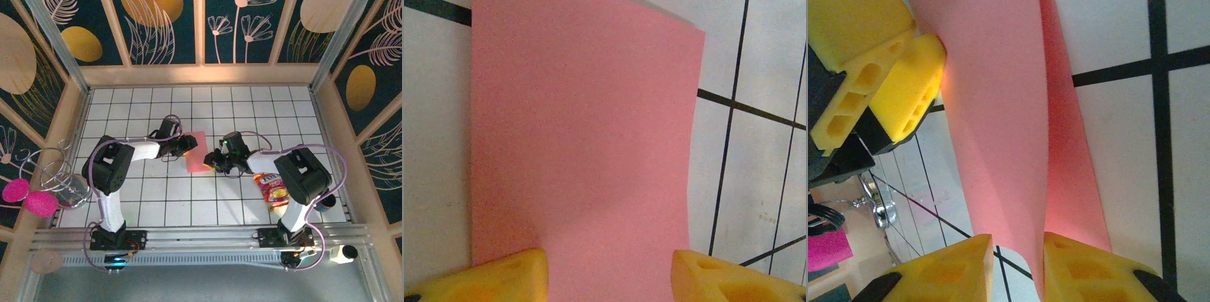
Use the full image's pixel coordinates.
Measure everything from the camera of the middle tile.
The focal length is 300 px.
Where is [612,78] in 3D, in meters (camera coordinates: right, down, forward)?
(0.002, -0.025, 0.104)

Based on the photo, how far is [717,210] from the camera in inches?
6.53

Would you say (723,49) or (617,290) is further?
(723,49)

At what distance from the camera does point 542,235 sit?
0.093 metres

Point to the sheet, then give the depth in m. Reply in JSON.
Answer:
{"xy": [582, 122], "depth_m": 0.098}

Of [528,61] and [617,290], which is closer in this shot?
[528,61]

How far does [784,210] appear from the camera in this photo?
0.786ft

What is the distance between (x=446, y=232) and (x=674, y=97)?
98 millimetres

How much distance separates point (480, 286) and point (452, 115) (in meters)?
0.042

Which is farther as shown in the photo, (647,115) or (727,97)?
(727,97)

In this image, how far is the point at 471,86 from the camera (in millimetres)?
75

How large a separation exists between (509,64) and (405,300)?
0.197 ft

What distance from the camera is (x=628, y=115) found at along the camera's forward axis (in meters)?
0.112

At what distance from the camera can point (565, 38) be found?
3.56 inches

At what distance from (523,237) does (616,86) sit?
0.192ft

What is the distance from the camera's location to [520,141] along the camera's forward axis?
0.279 ft

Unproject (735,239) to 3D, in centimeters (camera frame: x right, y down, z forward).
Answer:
(8.1, 5.5, 18.6)

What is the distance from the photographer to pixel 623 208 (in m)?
0.116
